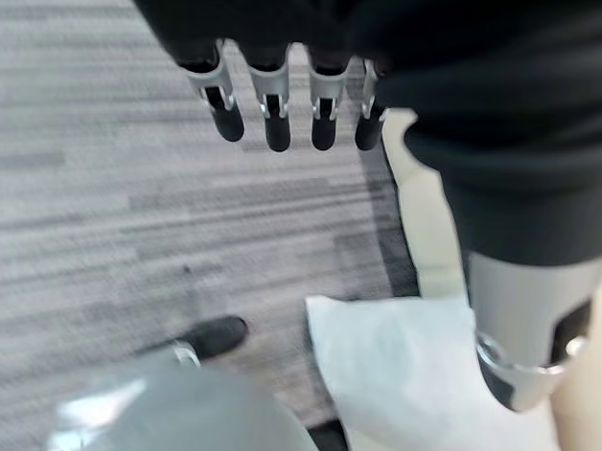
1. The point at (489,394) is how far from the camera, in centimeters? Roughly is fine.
about 35 cm
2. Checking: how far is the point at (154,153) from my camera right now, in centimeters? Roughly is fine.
about 65 cm
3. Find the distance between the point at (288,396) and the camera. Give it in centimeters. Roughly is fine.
about 60 cm
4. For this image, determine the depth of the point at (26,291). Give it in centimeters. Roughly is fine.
about 55 cm
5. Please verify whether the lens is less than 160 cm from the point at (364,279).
yes
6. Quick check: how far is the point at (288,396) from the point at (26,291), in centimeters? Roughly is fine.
about 53 cm
